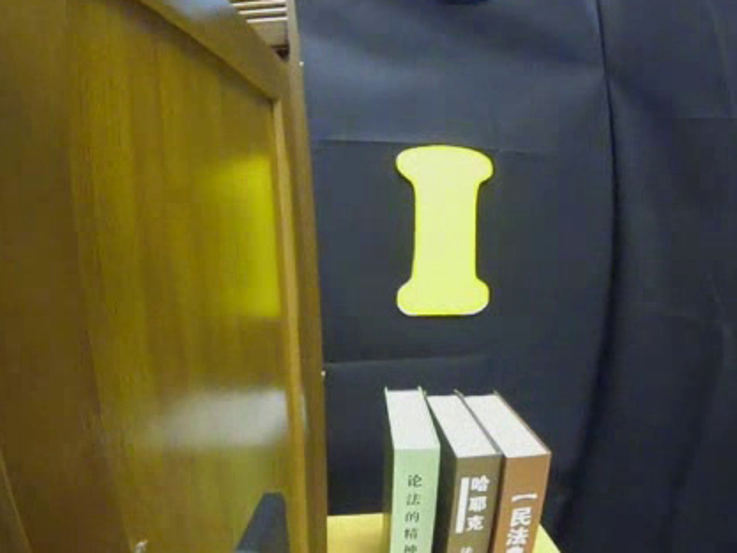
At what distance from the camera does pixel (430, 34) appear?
92.5 centimeters, roughly.
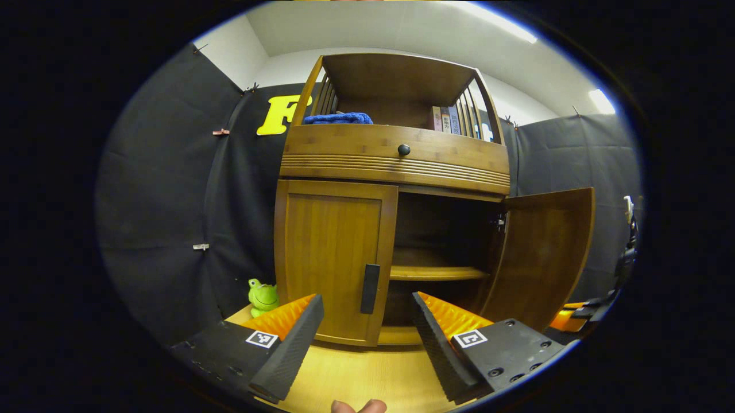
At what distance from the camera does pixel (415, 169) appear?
38.0 centimeters, roughly.
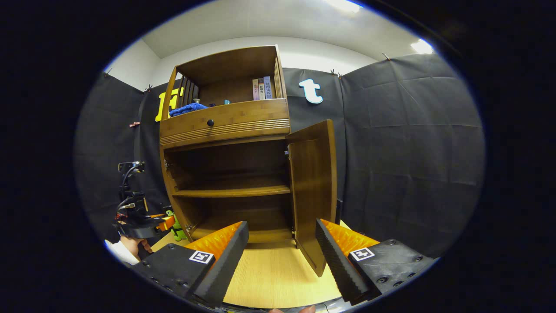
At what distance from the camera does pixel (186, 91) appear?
64.9 centimeters, roughly.
